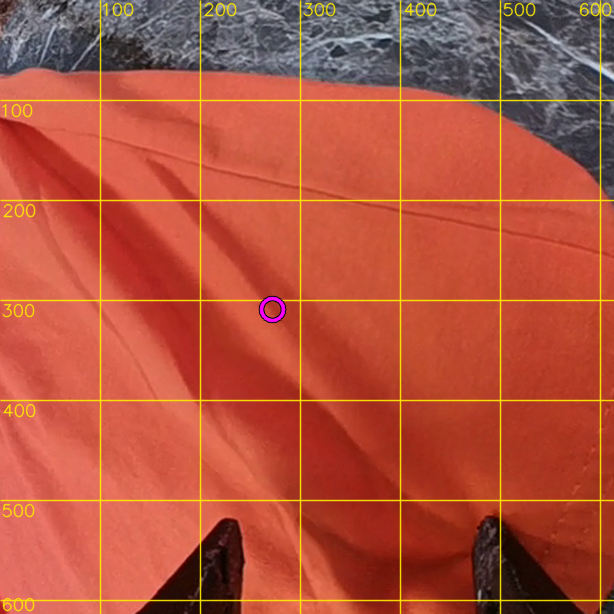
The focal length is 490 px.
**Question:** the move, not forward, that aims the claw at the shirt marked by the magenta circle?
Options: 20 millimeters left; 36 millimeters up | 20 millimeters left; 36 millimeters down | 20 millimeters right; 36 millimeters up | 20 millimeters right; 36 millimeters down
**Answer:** 20 millimeters left; 36 millimeters up

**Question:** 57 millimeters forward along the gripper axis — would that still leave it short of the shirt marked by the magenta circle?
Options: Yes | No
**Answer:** No

